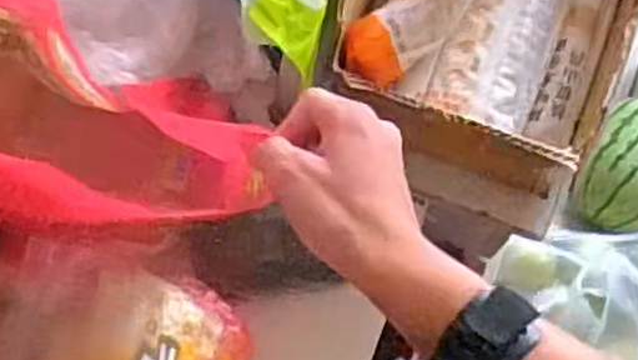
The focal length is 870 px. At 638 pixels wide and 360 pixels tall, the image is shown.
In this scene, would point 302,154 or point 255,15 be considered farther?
point 255,15

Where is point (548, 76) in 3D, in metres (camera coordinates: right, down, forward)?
(0.201, -0.090, 0.750)

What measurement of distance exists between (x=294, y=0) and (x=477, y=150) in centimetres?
26.1

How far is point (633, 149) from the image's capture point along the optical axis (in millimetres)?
1216

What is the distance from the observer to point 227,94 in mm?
667

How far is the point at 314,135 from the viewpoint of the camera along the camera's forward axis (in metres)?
0.48

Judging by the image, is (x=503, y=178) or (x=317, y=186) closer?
(x=317, y=186)

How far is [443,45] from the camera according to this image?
0.74 meters

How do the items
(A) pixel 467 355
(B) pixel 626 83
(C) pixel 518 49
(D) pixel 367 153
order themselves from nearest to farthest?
(A) pixel 467 355
(D) pixel 367 153
(C) pixel 518 49
(B) pixel 626 83

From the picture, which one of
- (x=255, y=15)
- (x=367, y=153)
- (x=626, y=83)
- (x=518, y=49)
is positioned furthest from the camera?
(x=626, y=83)

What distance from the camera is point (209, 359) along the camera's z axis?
65.4cm

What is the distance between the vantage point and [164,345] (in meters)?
0.59

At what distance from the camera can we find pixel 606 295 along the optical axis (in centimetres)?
112.4

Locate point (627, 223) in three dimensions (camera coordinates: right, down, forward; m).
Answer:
(0.447, 0.062, 1.246)

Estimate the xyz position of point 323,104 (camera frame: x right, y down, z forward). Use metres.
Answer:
(0.003, -0.041, 0.475)

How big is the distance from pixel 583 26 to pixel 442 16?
13.7 centimetres

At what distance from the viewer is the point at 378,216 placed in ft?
1.45

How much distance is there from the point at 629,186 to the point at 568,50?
54.1 centimetres

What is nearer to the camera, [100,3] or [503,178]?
[100,3]

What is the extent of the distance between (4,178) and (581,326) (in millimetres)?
863

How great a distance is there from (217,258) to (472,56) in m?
0.28

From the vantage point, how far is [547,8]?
0.74m

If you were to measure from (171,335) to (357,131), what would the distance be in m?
0.23
